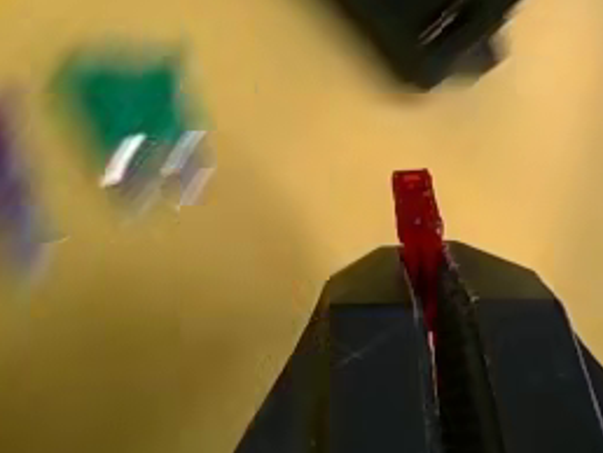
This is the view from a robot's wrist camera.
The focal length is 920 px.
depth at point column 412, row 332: 7.5 cm
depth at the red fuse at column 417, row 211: 10.4 cm
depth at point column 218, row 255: 12.4 cm
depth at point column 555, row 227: 19.2 cm
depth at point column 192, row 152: 13.0 cm
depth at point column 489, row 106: 19.6 cm
